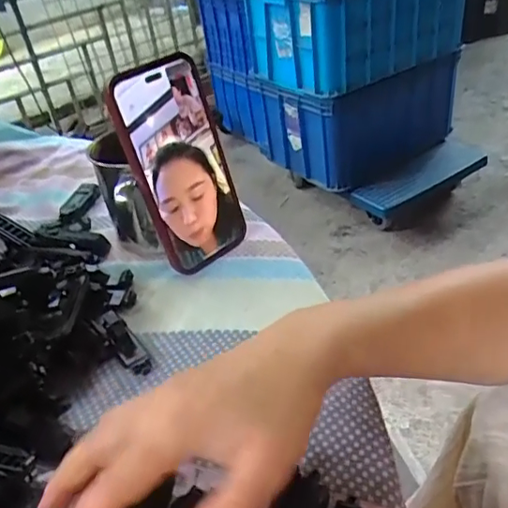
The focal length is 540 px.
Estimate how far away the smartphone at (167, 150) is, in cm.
41.7
